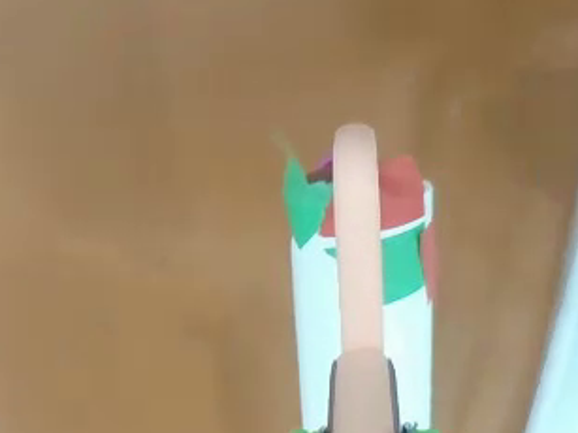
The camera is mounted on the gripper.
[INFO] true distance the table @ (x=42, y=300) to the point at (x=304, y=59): 17.7 cm
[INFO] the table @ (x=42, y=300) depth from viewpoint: 32.9 cm
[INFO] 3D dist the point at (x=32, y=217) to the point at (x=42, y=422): 10.9 cm
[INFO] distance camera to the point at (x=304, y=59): 33.4 cm
